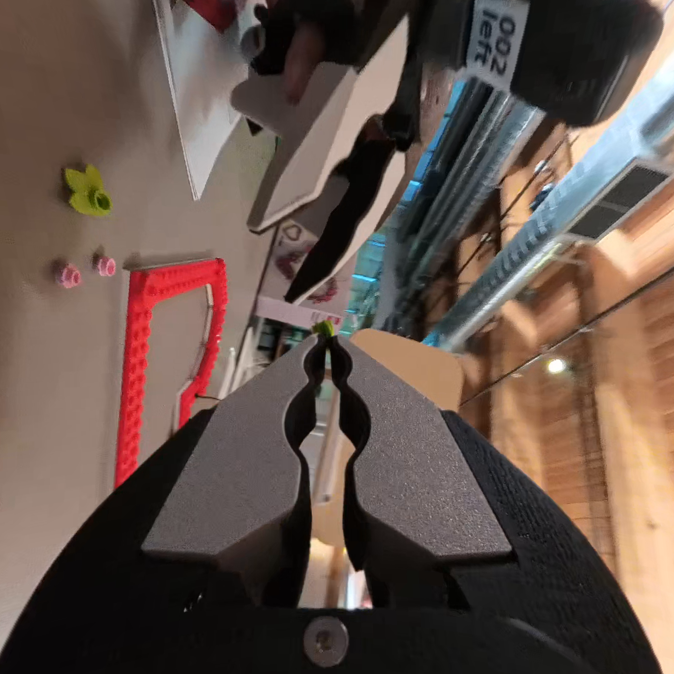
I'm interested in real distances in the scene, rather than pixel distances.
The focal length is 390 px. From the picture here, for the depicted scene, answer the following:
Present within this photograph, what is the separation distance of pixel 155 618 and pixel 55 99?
128mm

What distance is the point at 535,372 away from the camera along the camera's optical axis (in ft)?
13.73

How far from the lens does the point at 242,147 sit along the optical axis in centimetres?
32.9

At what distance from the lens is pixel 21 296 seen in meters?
0.11

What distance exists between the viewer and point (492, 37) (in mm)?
203

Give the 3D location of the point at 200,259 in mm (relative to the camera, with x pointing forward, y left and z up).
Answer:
(267, 93, 50)

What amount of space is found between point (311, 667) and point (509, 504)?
4.5 cm

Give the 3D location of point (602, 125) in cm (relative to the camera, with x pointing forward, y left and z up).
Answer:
(390.1, -247.6, 193.9)

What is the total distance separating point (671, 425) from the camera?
2609 mm

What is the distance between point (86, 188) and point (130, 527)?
10.5cm

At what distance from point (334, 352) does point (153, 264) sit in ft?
0.40

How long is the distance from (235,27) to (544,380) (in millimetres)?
4429

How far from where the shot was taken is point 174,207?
205mm

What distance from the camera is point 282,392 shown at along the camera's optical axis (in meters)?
0.10

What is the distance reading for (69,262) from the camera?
0.414 feet

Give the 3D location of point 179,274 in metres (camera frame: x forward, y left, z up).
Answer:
(0.209, 0.084, 0.032)

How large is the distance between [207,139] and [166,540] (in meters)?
0.23

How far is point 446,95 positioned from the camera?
230mm
